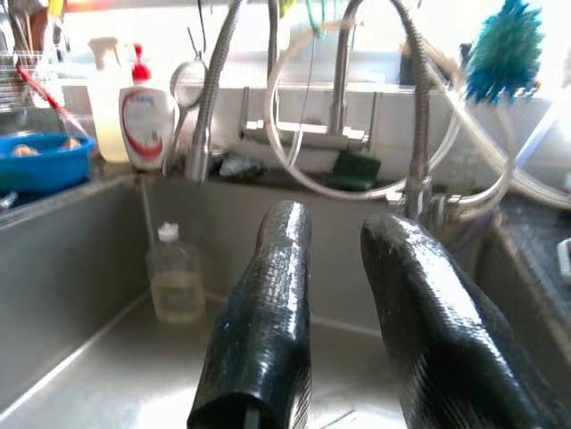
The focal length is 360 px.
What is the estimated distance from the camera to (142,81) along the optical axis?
0.543 metres

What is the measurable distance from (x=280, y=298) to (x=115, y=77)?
0.617 m

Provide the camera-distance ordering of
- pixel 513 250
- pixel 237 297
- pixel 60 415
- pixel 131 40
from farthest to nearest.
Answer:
pixel 131 40, pixel 60 415, pixel 513 250, pixel 237 297

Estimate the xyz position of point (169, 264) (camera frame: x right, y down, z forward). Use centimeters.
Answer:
(-18.1, 8.2, 54.2)

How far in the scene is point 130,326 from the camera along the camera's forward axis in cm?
55.8

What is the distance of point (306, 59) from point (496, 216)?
0.315 m

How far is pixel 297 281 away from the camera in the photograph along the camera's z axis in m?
0.065

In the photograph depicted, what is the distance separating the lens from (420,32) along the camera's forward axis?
0.327m

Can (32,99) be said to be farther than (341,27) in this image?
Yes

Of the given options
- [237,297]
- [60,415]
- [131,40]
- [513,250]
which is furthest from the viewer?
[131,40]

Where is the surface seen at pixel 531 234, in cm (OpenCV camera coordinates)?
(24.2, 2.4, 35.3)

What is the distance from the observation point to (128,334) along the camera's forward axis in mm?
543

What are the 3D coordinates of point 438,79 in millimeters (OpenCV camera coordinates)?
(161, -139, 379)

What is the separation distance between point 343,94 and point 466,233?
0.766 ft

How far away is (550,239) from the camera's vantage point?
1.120 ft

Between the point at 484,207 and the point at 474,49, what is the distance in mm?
145

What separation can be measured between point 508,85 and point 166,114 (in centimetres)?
45.3

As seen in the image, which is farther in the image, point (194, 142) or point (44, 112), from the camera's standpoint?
point (44, 112)

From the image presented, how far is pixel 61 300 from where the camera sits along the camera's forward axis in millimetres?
467

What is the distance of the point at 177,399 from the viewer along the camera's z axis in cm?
44.7

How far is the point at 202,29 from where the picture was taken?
1.810 feet

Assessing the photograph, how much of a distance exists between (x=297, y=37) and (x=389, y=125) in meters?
0.166

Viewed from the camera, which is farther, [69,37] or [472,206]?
[69,37]
